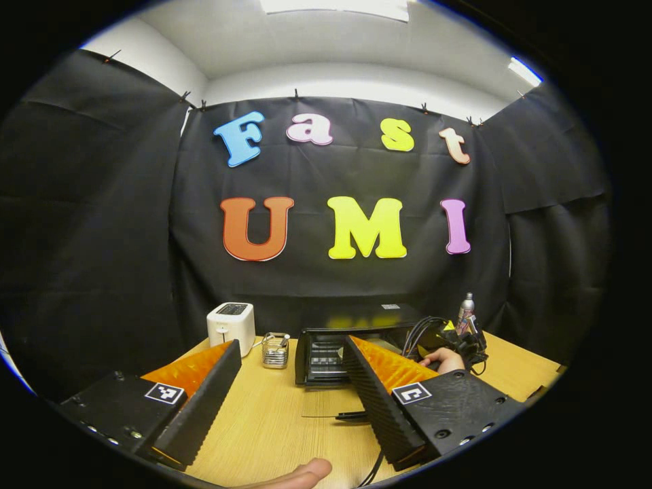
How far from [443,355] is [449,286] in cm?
76.9

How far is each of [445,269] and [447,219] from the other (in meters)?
0.27

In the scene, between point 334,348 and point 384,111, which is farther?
point 384,111

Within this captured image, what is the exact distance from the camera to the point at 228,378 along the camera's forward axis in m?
0.10

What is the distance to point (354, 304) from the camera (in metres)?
0.85

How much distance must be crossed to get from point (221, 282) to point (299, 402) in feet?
2.04

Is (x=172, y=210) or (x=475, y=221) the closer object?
(x=172, y=210)

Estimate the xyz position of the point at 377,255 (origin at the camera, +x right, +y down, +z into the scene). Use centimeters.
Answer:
(21.8, 4.9, 89.7)

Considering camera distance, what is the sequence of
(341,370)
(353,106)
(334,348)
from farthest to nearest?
(353,106)
(334,348)
(341,370)

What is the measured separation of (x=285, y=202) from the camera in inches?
34.46

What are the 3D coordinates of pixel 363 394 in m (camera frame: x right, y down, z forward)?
(0.025, 0.093, 0.092)

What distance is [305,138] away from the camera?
0.90m

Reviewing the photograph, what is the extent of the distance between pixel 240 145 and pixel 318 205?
49.6 centimetres

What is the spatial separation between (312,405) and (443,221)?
0.97 meters

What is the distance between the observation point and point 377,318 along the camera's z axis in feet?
1.61

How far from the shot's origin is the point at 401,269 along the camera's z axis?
89.5 cm

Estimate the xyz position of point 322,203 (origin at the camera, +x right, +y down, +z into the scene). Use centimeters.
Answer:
(-1.0, -19.6, 90.0)

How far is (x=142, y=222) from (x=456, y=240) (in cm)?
135.7

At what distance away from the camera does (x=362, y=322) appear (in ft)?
1.51

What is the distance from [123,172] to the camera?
483mm

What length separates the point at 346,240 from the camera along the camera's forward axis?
2.927 feet

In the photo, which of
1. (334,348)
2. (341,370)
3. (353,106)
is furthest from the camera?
(353,106)

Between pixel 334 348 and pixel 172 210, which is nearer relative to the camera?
pixel 334 348
